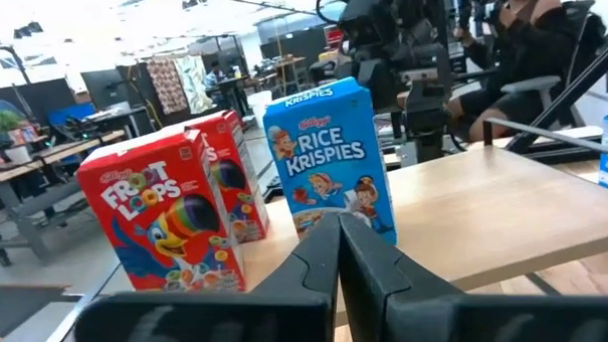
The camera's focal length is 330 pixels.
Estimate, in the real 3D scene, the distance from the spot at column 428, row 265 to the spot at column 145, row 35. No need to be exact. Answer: about 5.1m
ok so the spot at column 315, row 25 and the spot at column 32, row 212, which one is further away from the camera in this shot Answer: the spot at column 315, row 25
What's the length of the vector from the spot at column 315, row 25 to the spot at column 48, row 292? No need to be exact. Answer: about 4.2m
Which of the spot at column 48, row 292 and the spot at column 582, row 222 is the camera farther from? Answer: the spot at column 48, row 292
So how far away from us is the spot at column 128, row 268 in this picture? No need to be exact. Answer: about 0.2m
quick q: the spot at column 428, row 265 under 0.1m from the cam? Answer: no
